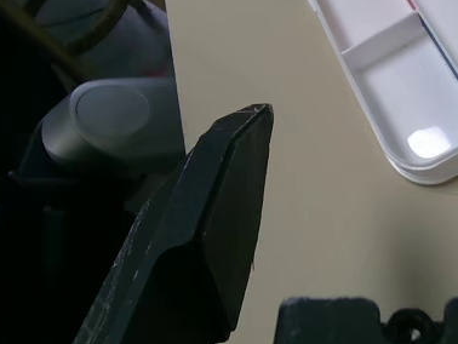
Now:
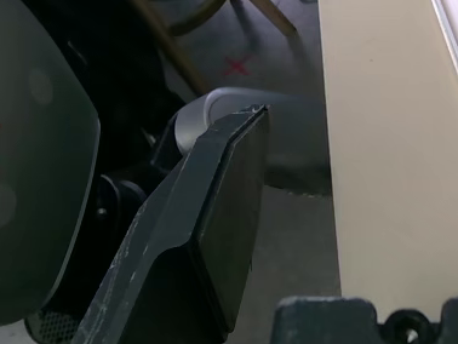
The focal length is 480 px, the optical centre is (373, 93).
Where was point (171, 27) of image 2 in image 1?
[69, 45]
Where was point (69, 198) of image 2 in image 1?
out of view
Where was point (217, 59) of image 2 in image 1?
[135, 73]
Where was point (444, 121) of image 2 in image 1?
[289, 37]
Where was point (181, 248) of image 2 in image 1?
on the gripper
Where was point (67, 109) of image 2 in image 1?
out of view
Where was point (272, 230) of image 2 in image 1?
hidden
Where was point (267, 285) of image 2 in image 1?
hidden
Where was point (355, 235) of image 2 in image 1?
hidden
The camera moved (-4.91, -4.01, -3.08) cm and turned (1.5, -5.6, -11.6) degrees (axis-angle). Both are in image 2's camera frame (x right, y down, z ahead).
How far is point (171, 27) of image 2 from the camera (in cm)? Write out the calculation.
Same point in image 1: (69, 45)
Lens distortion: small
Corrected for the turn = (69, 45) rotated by (-1.5, 5.6, 11.6) degrees = (145, 8)
Disparity in x = 145 − 171 = -26 px
Pixels from centre = 145 − 373 = -228 px
Depth = (focal length × move right − pixels from centre × move ahead) / disparity = (480 × (-4.91) − (-228) × (-3.08)) / (-26) = (-2356.8 − 702.24) / (-26) = -3059.04 / (-26) = 117.7 cm
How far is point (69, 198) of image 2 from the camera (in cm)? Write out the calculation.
Same point in image 1: out of view, so can't triangulate
Estimated depth ≈ 26.9 cm
